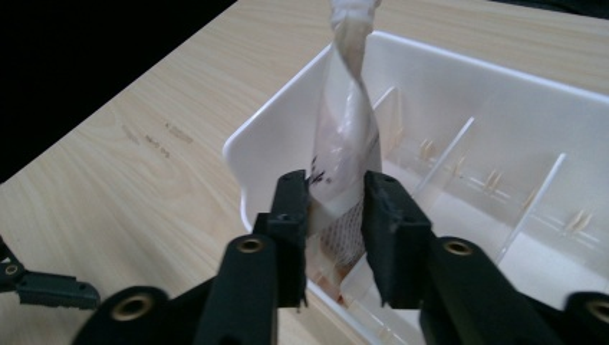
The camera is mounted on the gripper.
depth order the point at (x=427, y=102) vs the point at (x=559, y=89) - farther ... point at (x=427, y=102)
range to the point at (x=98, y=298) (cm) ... 18.2
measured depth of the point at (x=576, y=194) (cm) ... 17.0
